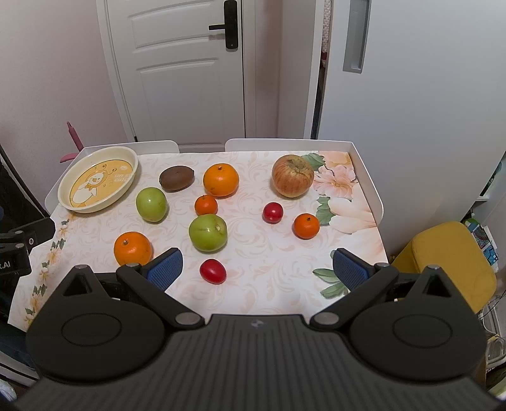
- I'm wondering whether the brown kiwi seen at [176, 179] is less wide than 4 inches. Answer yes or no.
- yes
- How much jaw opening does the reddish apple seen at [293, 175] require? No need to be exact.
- about 3 inches
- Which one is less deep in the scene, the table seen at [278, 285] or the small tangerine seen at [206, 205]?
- the table
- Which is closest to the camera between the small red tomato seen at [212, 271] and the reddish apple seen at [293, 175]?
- the small red tomato
